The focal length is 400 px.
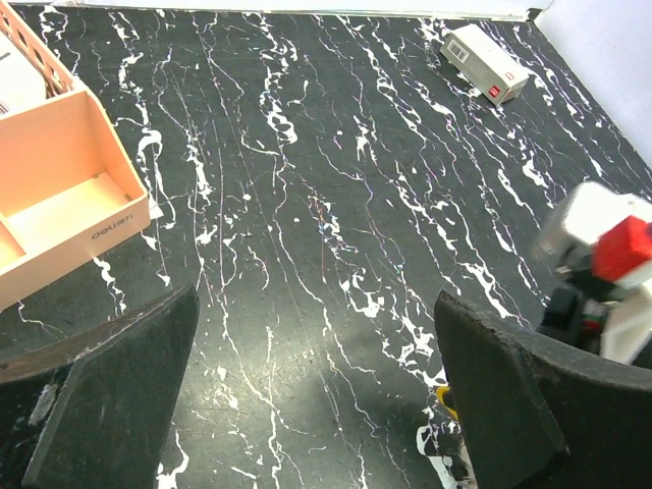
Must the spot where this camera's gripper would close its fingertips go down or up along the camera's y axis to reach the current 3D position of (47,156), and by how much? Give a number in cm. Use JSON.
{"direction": "up", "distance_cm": 8.1}

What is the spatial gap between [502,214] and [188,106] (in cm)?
35.1

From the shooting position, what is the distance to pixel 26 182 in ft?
0.904

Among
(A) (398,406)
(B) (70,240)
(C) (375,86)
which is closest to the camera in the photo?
(B) (70,240)

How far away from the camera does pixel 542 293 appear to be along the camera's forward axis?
1.339ft

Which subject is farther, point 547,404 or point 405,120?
point 405,120

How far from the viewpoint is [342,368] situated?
12.28 inches

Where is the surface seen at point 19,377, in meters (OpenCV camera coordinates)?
(-0.050, 0.022, 0.066)

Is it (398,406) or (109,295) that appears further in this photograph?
(398,406)

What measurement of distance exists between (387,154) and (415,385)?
0.791 ft

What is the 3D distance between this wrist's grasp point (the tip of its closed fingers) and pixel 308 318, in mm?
178

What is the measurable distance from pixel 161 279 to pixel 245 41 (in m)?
0.302

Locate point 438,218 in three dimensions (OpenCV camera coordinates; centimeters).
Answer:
(12.4, -3.0, 41.3)

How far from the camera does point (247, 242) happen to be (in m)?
0.337

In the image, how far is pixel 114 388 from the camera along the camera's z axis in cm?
9.1

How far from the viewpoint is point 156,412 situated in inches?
4.47

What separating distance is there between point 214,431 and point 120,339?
20.2cm

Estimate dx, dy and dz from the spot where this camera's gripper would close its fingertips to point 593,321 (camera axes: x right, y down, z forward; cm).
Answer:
(13.2, 1.6, 3.8)

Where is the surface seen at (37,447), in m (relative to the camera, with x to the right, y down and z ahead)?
(-0.047, 0.034, 0.067)

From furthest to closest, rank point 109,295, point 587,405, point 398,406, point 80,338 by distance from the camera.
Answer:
1. point 398,406
2. point 109,295
3. point 80,338
4. point 587,405

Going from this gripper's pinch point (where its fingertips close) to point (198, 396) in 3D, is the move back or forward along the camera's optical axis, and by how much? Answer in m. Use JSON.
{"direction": "forward", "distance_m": 0.124}

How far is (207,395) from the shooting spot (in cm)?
27.5

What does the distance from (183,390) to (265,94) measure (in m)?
0.303

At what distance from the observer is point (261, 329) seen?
12.09 inches

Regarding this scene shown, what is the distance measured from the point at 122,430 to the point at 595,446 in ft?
0.317

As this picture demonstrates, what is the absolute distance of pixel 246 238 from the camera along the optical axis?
1.111 ft

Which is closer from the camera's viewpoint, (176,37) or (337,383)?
(337,383)
